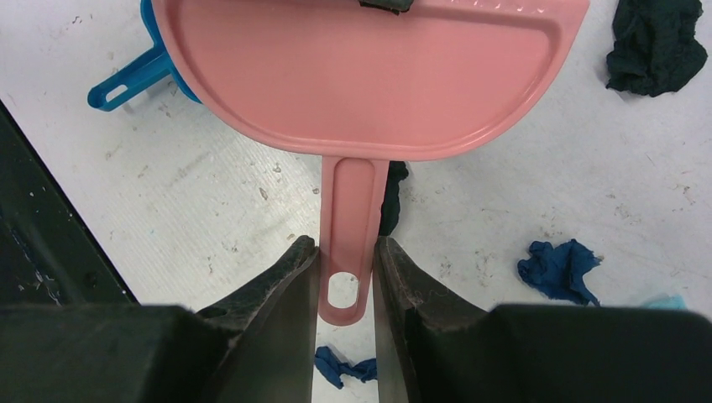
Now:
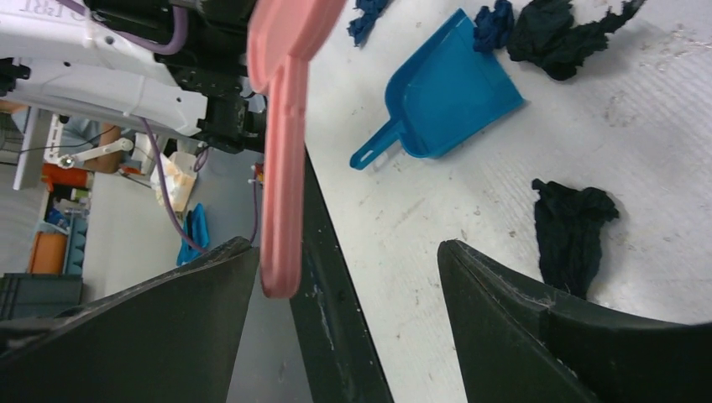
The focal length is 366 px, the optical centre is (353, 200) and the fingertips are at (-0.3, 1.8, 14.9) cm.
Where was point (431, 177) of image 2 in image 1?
[217, 126]
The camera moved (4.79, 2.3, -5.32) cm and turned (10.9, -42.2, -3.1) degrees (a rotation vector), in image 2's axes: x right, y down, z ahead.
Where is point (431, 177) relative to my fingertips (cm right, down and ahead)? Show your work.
Same point in image 1: (217, 126)
Lens distortion: small
Without the rotation = (217, 126) rotated by (-10.9, 42.2, 3.1) degrees = (503, 200)
Disparity in x = 503 − 431 = 72 px
Pixels from centre = 503 − 353 = 150 px
Depth = (focal length × move right − pixels from centre × move ahead) ÷ disparity = (366 × 4.79 − 150 × (-5.32)) ÷ 72 = (1753.14 − (-798)) ÷ 72 = 2551.14 ÷ 72 = 35.4 cm
Right of the camera = (x − centre x) × depth ÷ focal length = (431 − 353) × 35.4 ÷ 366 = 7.5 cm
Down from the camera = (y − centre y) × depth ÷ focal length = (177 − 200) × 35.4 ÷ 366 = -2.2 cm
From the fingertips = (right, down, depth) − fingertips = (7.5, -2.2, 35.4) − (-0.3, 1.8, 14.9) = (7.8, -4.0, 20.5) cm
Between the fingers? no
